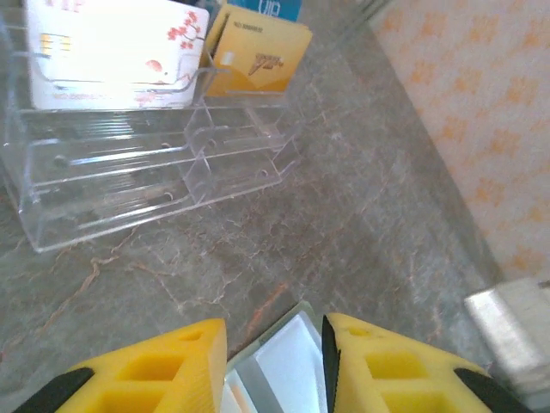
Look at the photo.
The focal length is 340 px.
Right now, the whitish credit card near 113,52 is 14.1 centimeters from the gripper tips.
